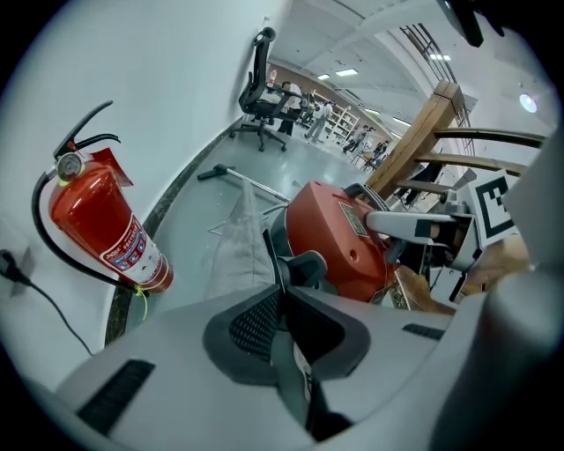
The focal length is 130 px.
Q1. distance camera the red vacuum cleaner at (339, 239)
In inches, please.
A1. The red vacuum cleaner at (339, 239) sits about 5.1 in away.

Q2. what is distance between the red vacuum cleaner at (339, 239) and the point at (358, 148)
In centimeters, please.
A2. 549.6 cm

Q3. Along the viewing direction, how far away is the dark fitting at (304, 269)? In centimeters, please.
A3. Estimated at 12.5 cm.

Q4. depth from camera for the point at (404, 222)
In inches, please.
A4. Somewhere near 4.2 in.

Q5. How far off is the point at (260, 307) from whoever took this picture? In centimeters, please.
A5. 7.8 cm.

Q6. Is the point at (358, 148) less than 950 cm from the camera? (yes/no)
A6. yes

